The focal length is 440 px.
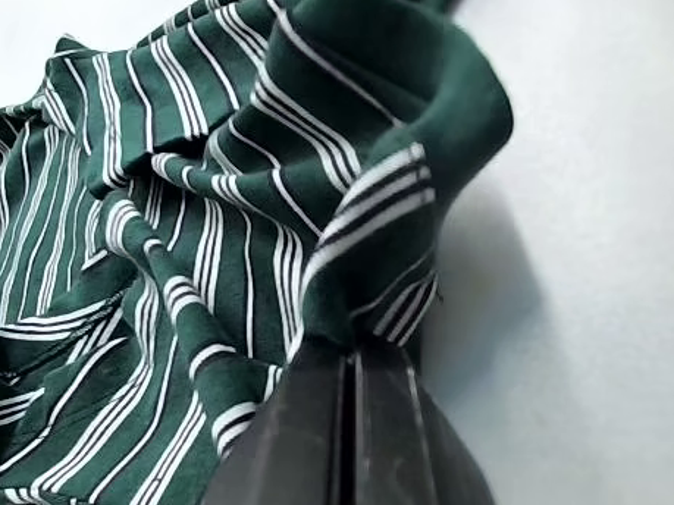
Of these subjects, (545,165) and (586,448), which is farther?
(545,165)

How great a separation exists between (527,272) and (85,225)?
203 millimetres

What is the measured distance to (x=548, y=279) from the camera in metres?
0.108

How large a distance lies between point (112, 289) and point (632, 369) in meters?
0.176

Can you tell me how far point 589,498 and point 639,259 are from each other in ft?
0.174

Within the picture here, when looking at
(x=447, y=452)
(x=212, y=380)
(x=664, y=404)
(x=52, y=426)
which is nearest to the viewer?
(x=447, y=452)

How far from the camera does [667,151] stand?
0.108 m

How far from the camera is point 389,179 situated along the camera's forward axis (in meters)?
0.077

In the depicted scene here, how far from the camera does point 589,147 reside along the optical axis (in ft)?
0.386

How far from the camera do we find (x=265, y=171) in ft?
0.471

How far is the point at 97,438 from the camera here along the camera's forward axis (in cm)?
15.1

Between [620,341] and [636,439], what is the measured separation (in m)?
0.020

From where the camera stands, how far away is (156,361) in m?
0.148

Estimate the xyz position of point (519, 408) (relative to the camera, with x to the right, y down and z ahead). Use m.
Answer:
(0.042, 0.036, 0.099)

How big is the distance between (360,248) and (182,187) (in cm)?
11.3

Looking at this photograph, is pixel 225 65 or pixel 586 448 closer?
pixel 586 448

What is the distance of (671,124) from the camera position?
11.0 centimetres

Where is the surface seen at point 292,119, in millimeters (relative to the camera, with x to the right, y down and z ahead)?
(-12, -37, 129)

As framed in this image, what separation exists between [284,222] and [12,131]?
0.288 meters

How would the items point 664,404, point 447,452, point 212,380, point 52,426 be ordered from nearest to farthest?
point 447,452, point 664,404, point 212,380, point 52,426

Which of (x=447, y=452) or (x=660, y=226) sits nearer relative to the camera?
(x=447, y=452)

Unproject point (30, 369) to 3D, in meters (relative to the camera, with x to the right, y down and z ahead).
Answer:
(-0.133, 0.051, 0.189)

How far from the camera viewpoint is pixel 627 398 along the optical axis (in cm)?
9.0
